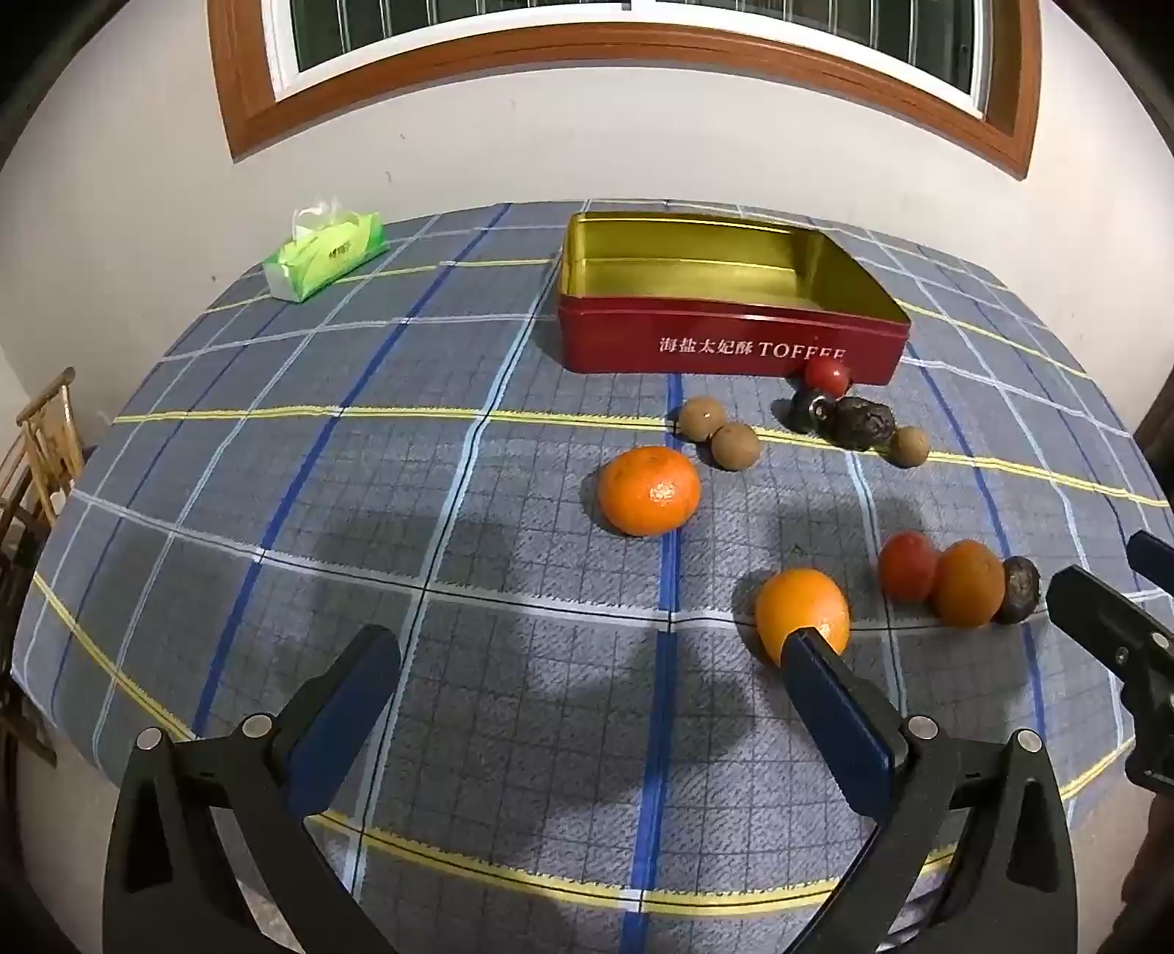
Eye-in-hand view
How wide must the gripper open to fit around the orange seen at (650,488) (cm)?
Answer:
4.3cm
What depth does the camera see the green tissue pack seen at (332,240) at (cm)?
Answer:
37.8cm
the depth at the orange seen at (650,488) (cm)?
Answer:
17.7cm
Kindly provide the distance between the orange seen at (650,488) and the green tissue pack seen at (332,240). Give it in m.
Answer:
0.461m
